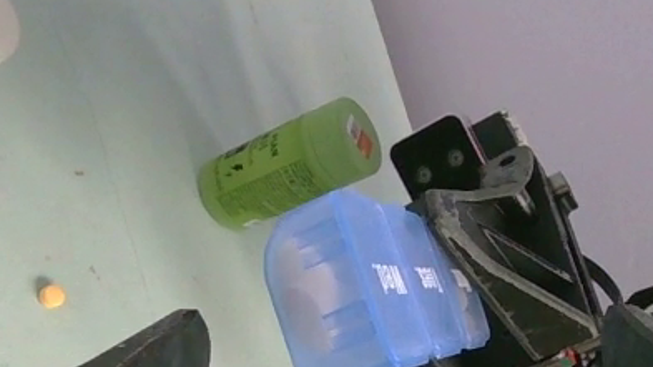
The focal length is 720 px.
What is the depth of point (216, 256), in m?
0.441
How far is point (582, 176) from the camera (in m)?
0.784
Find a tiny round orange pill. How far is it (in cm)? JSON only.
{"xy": [50, 294], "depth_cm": 32.7}
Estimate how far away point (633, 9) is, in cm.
75.3
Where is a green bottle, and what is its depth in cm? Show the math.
Pixel: (314, 155)
Endpoints: (205, 205), (372, 128)
Size in pixels = √((372 − 205)² + (205 − 128)²) = 184 px
True size ≈ 11.4 cm
Distance = focal length × true size / size in pixels = 720 × 11.4 / 184 = 44.6 cm
